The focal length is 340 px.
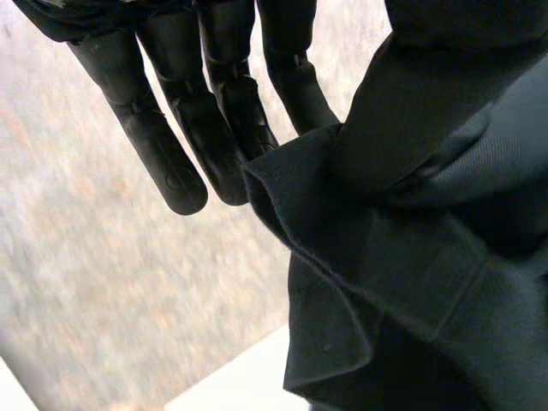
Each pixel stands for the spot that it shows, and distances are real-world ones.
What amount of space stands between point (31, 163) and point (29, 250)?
0.158 metres

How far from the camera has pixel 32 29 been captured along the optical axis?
59.7cm

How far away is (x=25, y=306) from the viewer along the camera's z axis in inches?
23.58

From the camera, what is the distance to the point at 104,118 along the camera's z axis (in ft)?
2.050

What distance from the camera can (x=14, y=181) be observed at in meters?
0.596

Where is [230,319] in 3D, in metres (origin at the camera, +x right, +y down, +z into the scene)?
(-0.087, 0.221, 0.666)

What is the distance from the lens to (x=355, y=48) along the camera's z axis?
0.718m

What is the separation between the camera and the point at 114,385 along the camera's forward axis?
0.625 m

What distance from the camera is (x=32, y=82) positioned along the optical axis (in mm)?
600

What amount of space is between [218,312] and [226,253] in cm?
11.6

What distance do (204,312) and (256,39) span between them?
557 millimetres

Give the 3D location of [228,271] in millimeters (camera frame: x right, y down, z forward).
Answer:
(-92, 126, 666)

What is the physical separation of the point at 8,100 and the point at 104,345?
475 mm

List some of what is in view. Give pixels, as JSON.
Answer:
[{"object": "garment", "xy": [411, 256]}]

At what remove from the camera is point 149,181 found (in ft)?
2.097

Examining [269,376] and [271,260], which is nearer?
[269,376]
